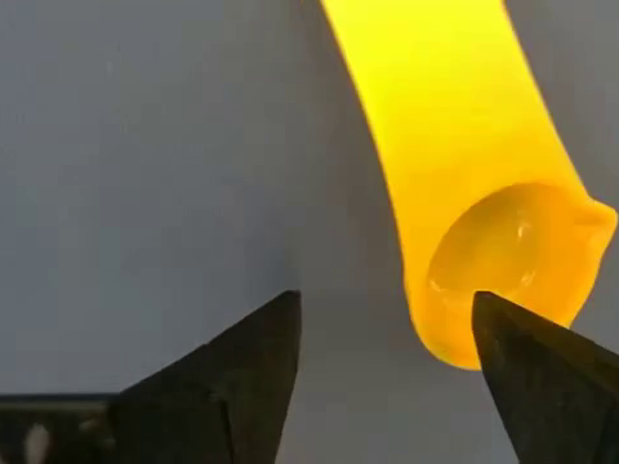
Q: Distance, the surface at (540, 27) to the surface at (597, 45)? Use centimetres.
A: It's about 2.5 centimetres.
Q: How far does the camera sit from the surface at (18, 32)? Use centimetres.
A: The camera is 9.5 centimetres from the surface at (18, 32).
Q: Now find how far the surface at (516, 258) is from the surface at (236, 164). Use centimetres.
A: Looks like 8.6 centimetres.
Q: Where along the depth axis is the surface at (236, 164), counting from the camera? Use centimetres.
A: Depth: 11.7 centimetres.
Q: Can you tell how far the surface at (597, 45) is from the camera? Use centimetres.
A: About 13.0 centimetres from the camera.
Q: what is distance of the surface at (606, 76) to the camera
Use centimetres.
A: Approximately 13.5 centimetres.
Q: How far away from the viewer does the surface at (540, 27) sit? Use centimetres.
A: 12.2 centimetres or so.
